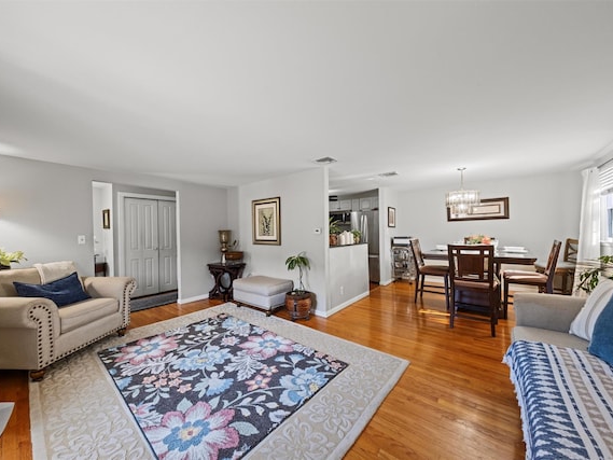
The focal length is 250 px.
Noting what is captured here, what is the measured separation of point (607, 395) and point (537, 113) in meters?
1.98

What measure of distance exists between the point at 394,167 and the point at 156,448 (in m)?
3.94

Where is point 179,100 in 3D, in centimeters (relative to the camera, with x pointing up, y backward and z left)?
(91, -171, 90)

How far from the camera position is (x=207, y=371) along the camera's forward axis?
218cm

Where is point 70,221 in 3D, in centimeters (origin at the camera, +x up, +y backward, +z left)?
(12, -317, 315)

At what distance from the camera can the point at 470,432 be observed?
5.21ft

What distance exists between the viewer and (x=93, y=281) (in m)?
2.88

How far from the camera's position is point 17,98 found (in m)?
1.59

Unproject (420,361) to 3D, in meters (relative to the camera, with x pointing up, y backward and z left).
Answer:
(-1.23, -2.42, -1.06)

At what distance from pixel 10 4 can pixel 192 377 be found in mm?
2448

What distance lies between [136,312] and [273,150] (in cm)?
328

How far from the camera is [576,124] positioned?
93.6 inches

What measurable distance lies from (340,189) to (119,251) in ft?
15.0

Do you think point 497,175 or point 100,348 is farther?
point 497,175

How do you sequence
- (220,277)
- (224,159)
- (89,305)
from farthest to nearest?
(220,277)
(224,159)
(89,305)

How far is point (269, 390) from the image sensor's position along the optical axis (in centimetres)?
193

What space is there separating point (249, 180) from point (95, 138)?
7.86ft

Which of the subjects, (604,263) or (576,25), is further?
(604,263)

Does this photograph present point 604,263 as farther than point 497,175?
No

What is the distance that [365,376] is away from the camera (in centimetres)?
213

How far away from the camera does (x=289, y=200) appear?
417 centimetres

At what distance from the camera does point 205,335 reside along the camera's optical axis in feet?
9.51

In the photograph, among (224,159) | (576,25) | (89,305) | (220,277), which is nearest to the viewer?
(576,25)
